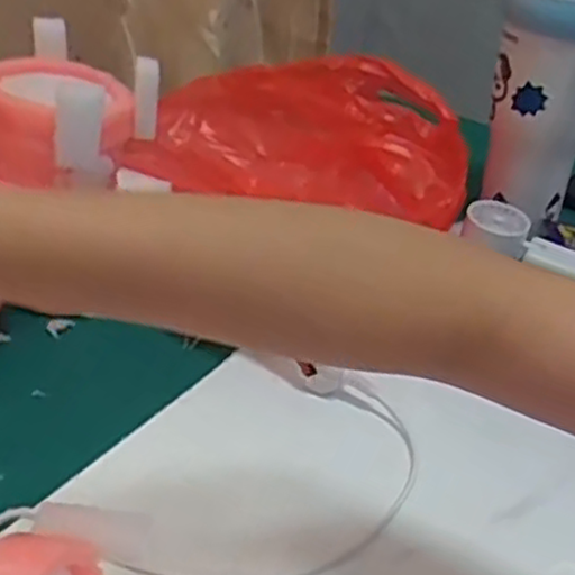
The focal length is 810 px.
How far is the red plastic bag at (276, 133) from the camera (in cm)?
68.6
